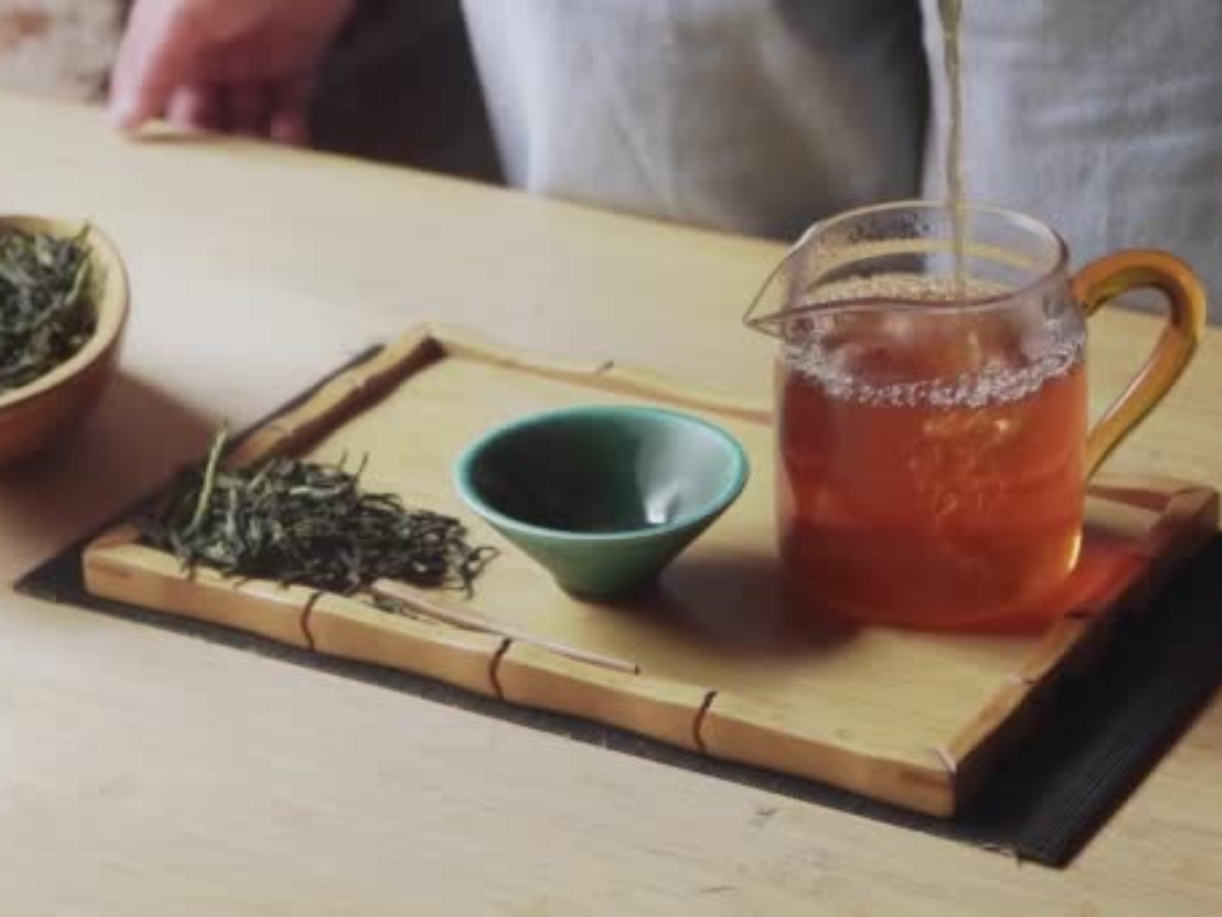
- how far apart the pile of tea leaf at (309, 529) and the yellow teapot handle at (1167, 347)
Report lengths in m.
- 0.216 metres
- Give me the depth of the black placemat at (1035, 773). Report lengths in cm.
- 76.7 centimetres
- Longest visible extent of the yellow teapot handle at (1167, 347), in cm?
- 5.6 centimetres
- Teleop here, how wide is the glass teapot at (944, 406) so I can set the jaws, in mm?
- 102 millimetres
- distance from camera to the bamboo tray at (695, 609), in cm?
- 82.2 centimetres
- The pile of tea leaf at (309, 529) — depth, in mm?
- 849 millimetres
